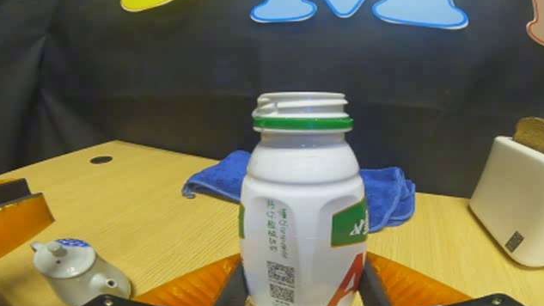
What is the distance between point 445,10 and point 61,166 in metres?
0.84

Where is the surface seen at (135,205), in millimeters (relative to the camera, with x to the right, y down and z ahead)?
(-187, 76, 346)

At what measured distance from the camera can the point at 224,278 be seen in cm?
11.3

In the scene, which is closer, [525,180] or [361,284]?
[361,284]

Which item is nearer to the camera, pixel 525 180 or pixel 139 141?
pixel 525 180

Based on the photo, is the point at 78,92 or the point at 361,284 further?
the point at 78,92

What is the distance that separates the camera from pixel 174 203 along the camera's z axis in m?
0.35

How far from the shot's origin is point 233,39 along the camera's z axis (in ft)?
1.55

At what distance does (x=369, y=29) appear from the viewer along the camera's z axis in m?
0.38

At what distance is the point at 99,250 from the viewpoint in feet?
0.79

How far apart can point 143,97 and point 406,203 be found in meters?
0.58

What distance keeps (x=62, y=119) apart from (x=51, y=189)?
0.48 metres

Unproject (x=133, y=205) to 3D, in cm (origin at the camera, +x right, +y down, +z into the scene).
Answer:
(-18.9, 7.5, 34.6)

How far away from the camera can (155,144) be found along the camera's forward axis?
0.63 metres

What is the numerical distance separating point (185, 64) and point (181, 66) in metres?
0.01

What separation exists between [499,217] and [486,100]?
210 mm

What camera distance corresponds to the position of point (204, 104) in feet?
1.75

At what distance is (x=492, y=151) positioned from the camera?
30.6cm

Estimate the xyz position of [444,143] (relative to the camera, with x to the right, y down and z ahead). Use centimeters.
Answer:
(27.4, -2.3, 39.3)

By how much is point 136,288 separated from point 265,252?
0.16 meters

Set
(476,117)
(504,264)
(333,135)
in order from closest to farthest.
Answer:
(333,135) → (504,264) → (476,117)

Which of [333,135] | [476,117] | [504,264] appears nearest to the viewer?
[333,135]

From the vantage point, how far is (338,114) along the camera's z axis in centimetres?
10.3
